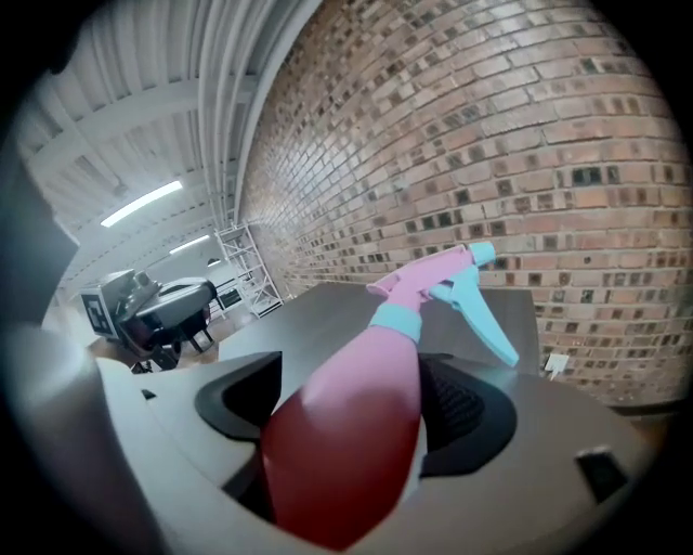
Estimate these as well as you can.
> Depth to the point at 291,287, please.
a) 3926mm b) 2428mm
b
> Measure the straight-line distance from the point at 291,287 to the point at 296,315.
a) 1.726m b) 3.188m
a
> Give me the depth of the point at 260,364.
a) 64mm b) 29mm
a
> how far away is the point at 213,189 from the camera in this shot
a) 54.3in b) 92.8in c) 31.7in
b
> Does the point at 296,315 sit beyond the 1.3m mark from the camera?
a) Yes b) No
b
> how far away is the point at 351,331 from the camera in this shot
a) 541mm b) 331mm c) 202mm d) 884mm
a
